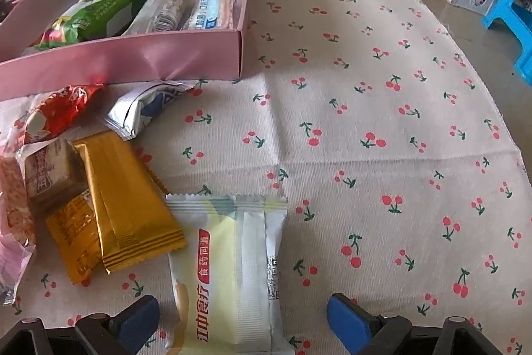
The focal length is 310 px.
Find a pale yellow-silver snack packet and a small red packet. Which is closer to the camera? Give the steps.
Pale yellow-silver snack packet: at (225, 282), depth ~ 14.7 cm
Small red packet: at (53, 117), depth ~ 17.4 cm
Comparison: 14.7 < 17.4
Closer: pale yellow-silver snack packet
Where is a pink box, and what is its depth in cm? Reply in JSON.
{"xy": [1, 75], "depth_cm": 18.2}
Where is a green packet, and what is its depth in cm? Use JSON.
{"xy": [106, 10], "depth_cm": 19.1}
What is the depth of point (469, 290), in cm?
15.1
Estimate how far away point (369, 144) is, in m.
0.19
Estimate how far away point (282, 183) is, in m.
0.18
